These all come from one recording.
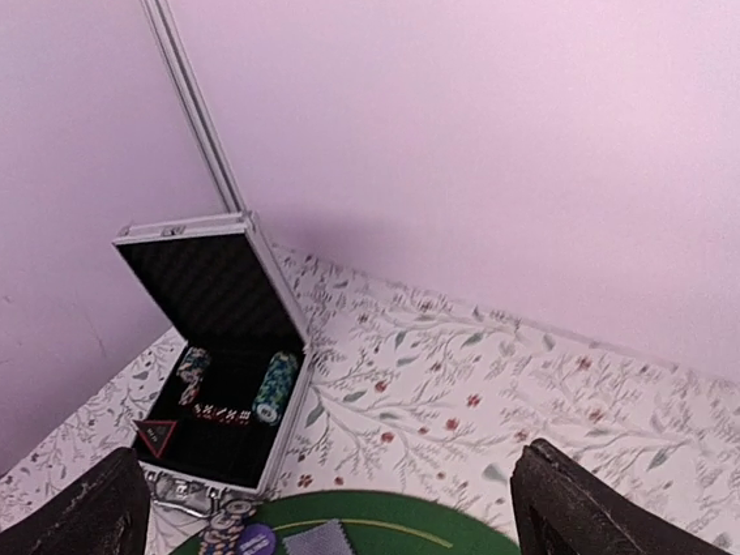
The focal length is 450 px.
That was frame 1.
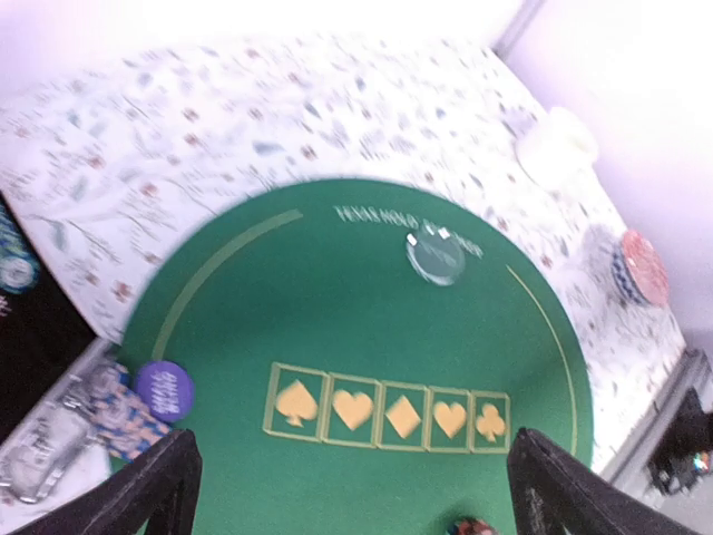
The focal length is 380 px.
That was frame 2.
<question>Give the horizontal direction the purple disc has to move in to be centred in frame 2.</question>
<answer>right</answer>
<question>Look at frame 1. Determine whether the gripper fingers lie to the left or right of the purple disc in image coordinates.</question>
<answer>right</answer>
